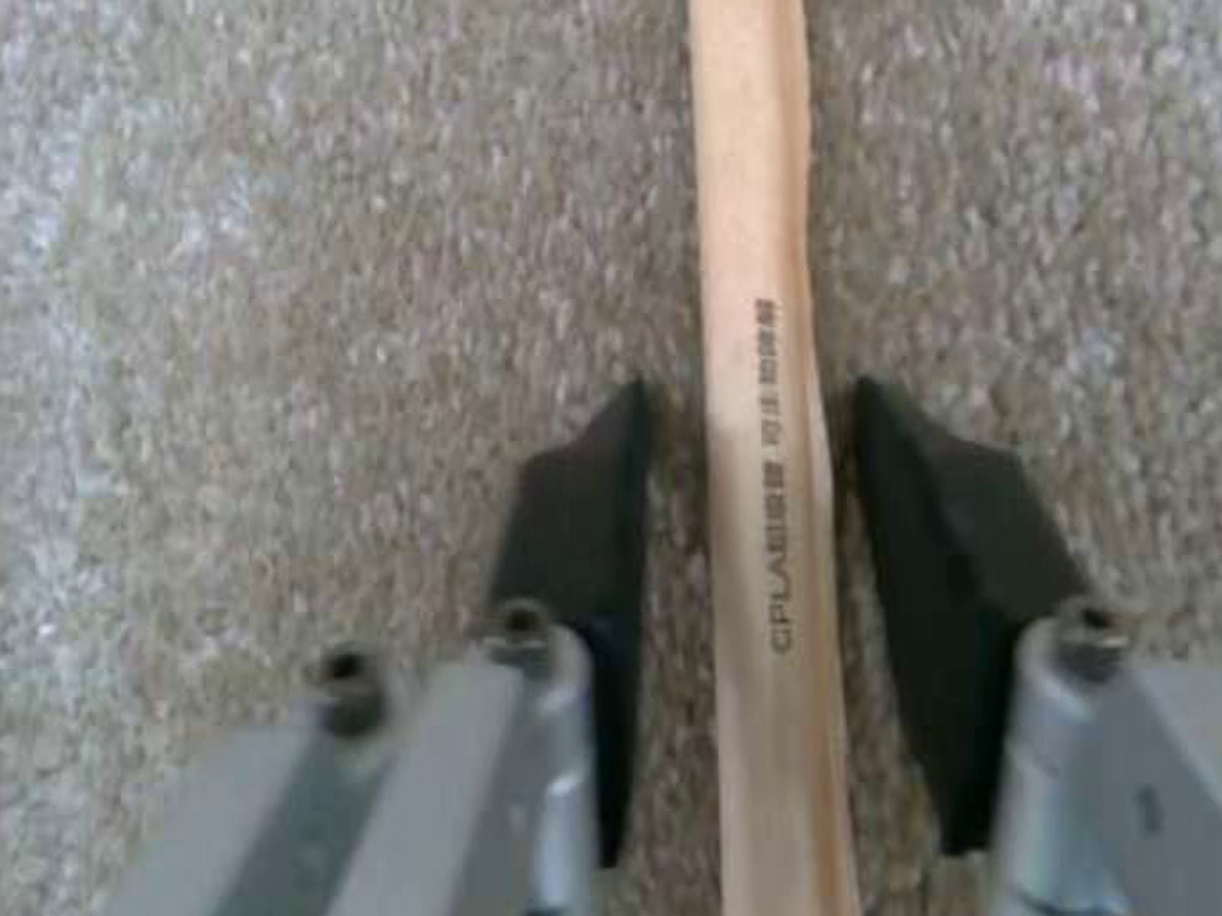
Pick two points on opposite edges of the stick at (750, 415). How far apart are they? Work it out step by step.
Physical size ≈ 1.7 cm
Endpoints: (702, 418), (823, 411)
Size in the image = √((823 − 702)² + (418 − 411)²) = 121 px
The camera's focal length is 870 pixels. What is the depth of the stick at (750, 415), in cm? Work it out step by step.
Depth = focal length × physical size / size in the image = 870 × 1.7 / 121 = 12.2 cm
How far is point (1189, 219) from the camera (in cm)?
13.6
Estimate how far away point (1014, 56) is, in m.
0.14
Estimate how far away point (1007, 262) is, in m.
0.14
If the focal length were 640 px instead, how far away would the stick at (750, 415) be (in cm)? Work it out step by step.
Depth = focal length × physical size / size in the image = 640 × 1.7 / 121 = 9.0 cm
